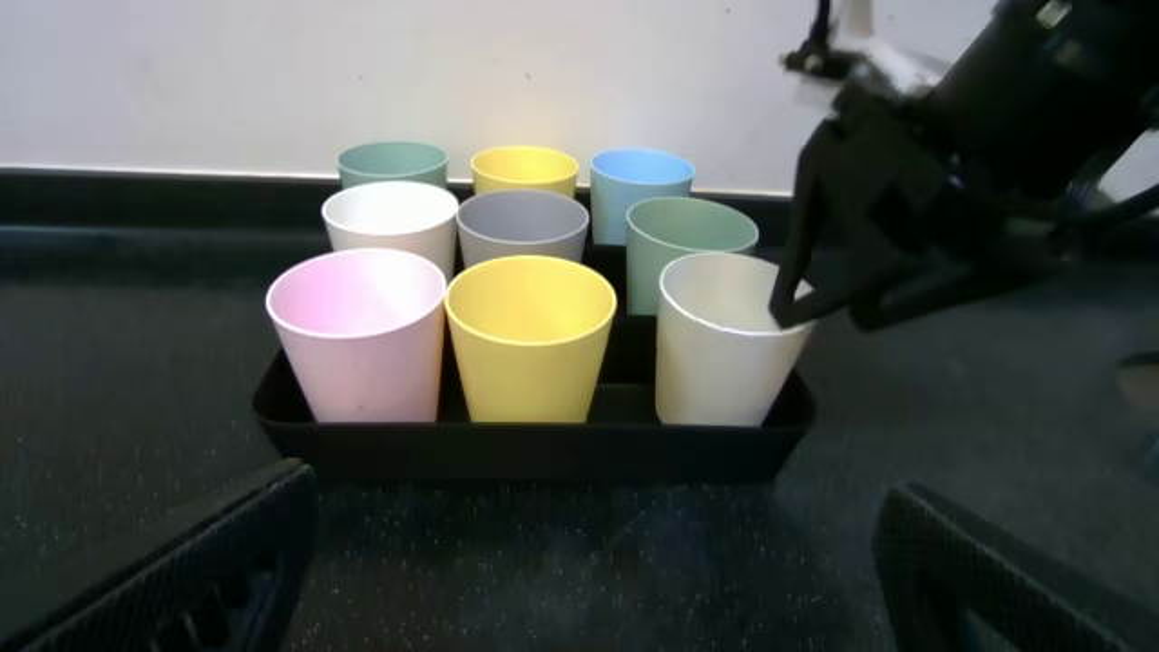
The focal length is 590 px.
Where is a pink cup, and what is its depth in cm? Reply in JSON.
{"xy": [352, 301], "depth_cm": 27.9}
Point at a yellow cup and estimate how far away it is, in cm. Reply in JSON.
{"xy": [529, 301], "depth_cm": 29.1}
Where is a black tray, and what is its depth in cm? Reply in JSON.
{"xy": [618, 446], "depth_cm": 26.6}
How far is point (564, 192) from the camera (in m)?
0.404
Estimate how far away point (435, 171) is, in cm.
40.0
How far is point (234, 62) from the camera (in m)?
0.429
